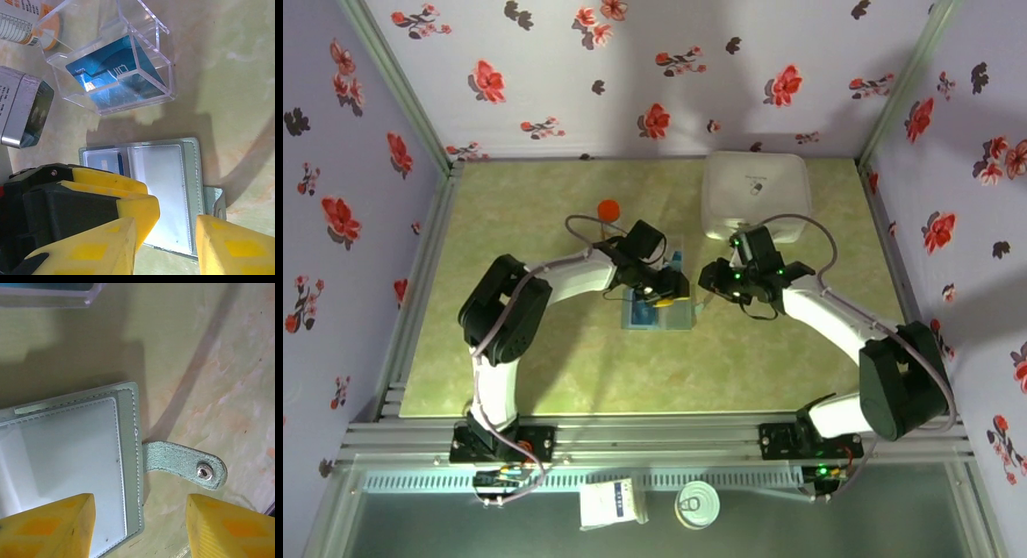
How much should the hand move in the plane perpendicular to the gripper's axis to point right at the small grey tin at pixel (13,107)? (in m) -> Left 0.086 m, up 0.036 m.
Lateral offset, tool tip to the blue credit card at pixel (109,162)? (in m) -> Left 0.056 m.
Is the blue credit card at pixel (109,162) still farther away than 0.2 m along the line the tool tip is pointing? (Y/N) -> N.
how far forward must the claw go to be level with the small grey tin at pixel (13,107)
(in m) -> 0.052 m.
